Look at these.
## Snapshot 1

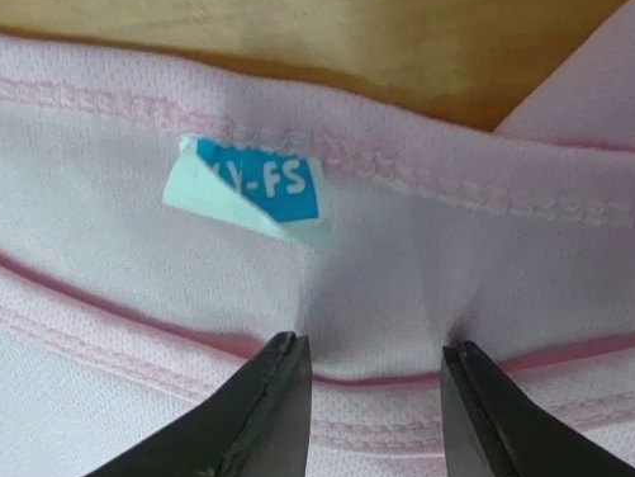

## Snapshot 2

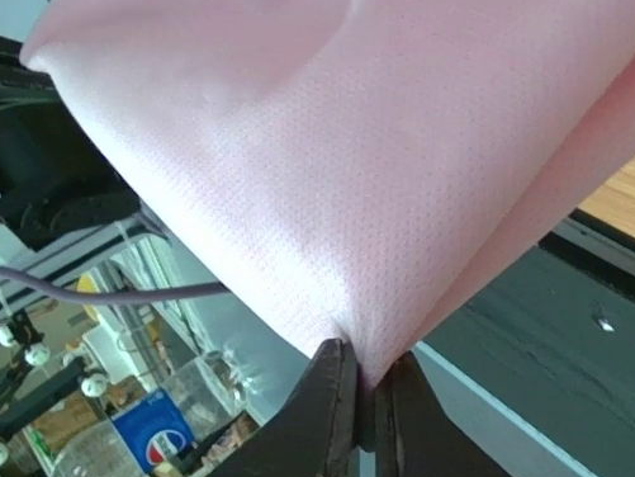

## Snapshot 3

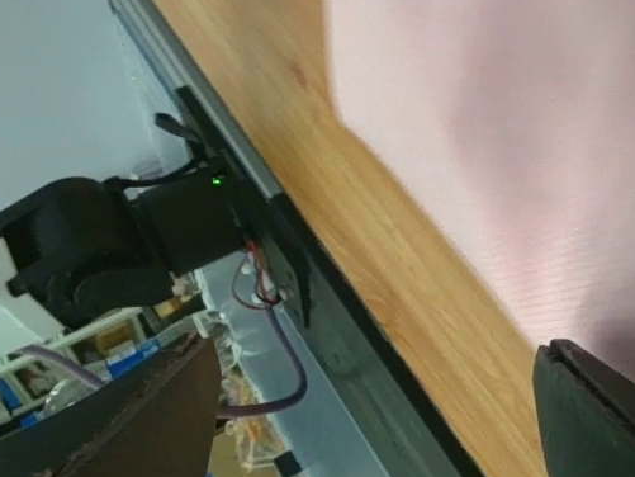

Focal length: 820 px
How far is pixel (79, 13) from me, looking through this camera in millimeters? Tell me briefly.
Looks like 775 mm.
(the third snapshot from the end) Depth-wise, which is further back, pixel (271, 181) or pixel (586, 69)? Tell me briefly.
That's pixel (271, 181).
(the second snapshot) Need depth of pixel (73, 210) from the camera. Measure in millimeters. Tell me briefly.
Maybe 495 mm.
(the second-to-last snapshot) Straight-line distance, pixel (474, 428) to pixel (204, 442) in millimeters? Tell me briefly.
roughly 522 mm
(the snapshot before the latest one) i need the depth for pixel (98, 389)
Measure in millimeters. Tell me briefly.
Approximately 1543 mm.
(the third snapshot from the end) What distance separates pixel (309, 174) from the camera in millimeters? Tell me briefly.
It's 133 mm away.
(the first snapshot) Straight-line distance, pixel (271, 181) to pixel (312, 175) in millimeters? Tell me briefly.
It comes to 7 mm.
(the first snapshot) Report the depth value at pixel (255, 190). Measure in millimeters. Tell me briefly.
About 137 mm from the camera.
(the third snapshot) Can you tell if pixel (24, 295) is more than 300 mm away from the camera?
yep
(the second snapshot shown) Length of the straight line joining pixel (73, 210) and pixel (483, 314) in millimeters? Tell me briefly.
About 256 mm.
